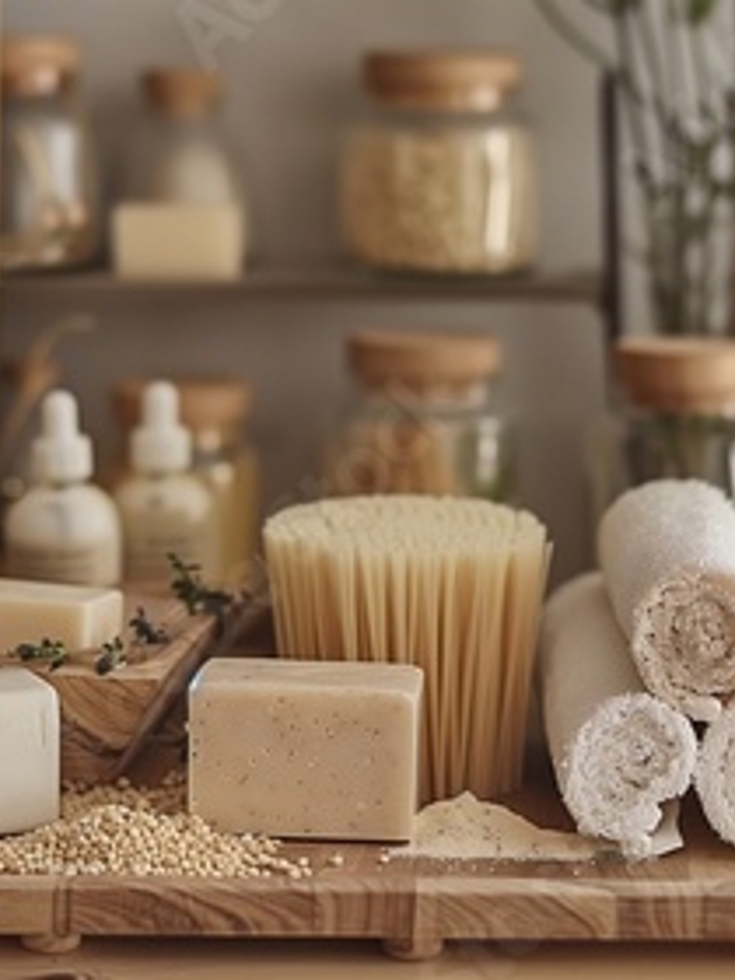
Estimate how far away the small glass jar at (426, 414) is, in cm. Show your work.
Opposite edges: (324, 456), (510, 455)
Physical span ~ 10.8 cm
Apparent span = sqrt((510 - 324)**2 + (456 - 455)**2) = 186 px
Focal length ~ 2700 px
Depth = focal length * physical span / apparent span = 2700 * 10.8 / 186 = 156.8 cm
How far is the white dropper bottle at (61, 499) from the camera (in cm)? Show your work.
Opposite edges: (62, 389), (61, 583)
Physical span ~ 10.3 cm
Apparent span = sqrt((62 - 61)**2 + (583 - 389)**2) = 194 px
Depth = focal length * physical span / apparent span = 2700 * 10.3 / 194 = 143.4 cm
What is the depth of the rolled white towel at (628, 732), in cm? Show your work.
Opposite edges: (583, 575), (649, 857)
Physical span ~ 12.3 cm
Apparent span = sqrt((649 - 583)**2 + (857 - 575)**2) = 290 px
Depth = focal length * physical span / apparent span = 2700 * 12.3 / 290 = 114.5 cm
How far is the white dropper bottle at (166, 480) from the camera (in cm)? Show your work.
Opposite edges: (145, 386), (169, 580)
Physical span ~ 10.9 cm
Apparent span = sqrt((169 - 145)**2 + (580 - 386)**2) = 195 px
Depth = focal length * physical span / apparent span = 2700 * 10.9 / 195 = 150.9 cm
